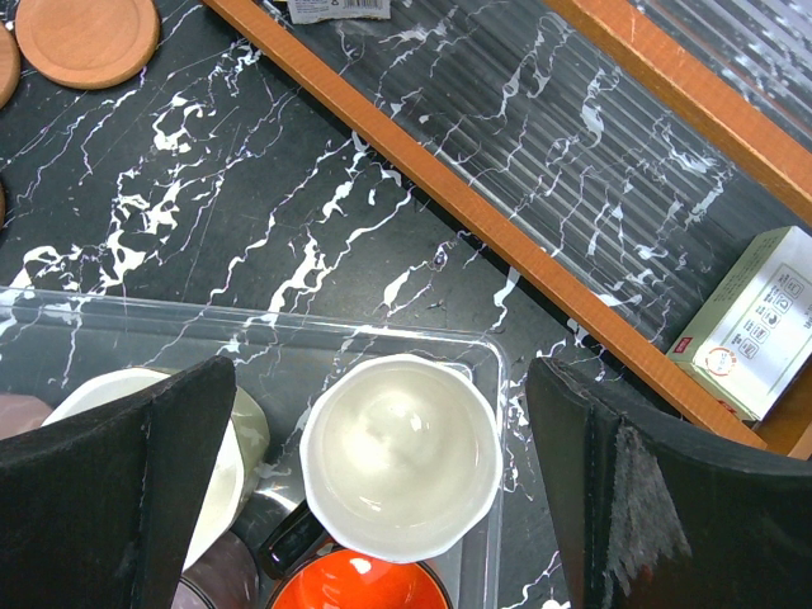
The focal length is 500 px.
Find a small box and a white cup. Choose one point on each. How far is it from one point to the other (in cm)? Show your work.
Small box: at (745, 345), depth ~ 29.7 cm
White cup: at (401, 449), depth ~ 23.4 cm
Gap across the image ~ 21.1 cm
Depth gap = 29.7 - 23.4 = 6.3 cm
Straight-line distance = sqrt(gap across the image**2 + depth gap**2) = sqrt(21.1**2 + 6.3**2) = 22.0 cm
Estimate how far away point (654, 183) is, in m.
0.352
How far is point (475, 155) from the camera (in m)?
0.345
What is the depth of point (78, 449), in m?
0.077
